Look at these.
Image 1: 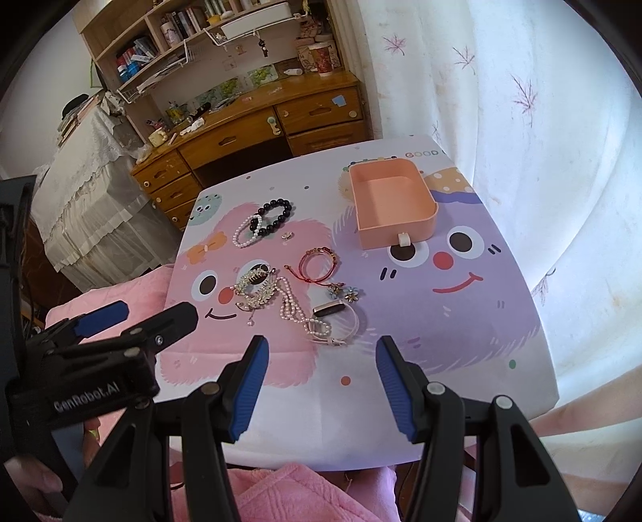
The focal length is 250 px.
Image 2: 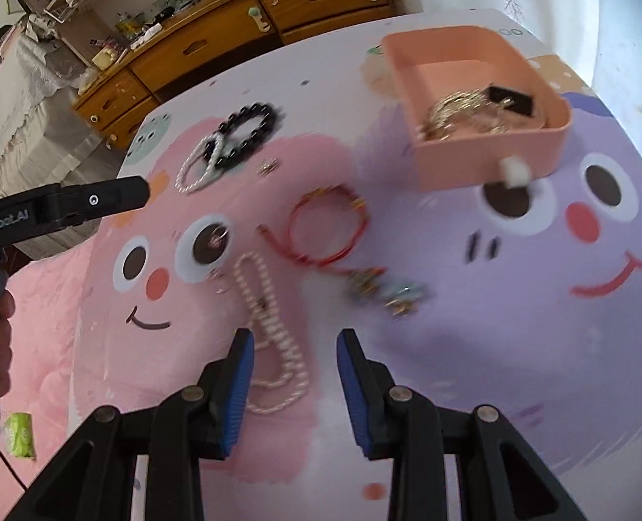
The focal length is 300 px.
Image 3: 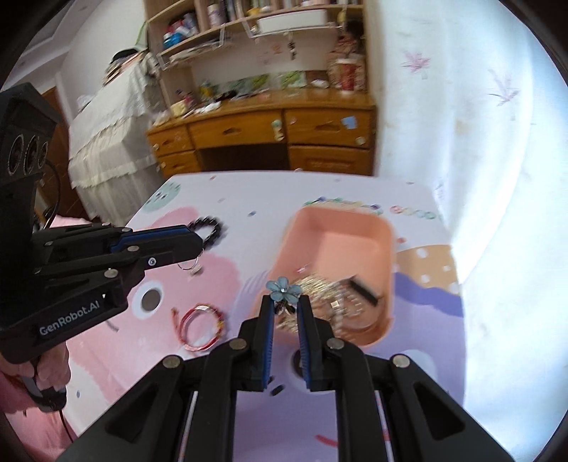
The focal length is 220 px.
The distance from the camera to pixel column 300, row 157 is 86.1 centimeters.
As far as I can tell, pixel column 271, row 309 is 10.6 centimeters from the camera.
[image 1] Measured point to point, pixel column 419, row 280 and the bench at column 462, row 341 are 10.9 centimeters apart.
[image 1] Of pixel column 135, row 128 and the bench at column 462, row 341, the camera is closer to the bench at column 462, row 341.
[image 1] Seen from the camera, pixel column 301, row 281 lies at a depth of 38.9 centimeters.
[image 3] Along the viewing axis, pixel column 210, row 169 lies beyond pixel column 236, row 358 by 102.6 centimeters.
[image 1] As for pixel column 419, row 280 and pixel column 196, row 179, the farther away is pixel column 196, row 179.
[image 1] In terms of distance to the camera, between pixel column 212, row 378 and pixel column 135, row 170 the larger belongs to pixel column 135, row 170.
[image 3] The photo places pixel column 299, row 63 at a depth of 92.8 centimeters.
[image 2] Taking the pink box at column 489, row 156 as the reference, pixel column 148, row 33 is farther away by 47.3 centimeters.
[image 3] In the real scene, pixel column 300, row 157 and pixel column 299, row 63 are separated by 68.3 centimeters, point to point.
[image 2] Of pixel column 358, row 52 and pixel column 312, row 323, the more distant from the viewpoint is pixel column 358, row 52.
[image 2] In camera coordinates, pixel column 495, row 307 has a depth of 16.0 centimeters.
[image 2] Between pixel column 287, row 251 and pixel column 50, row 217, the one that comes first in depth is pixel column 50, row 217.
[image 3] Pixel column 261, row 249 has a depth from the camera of 31.6 centimeters.
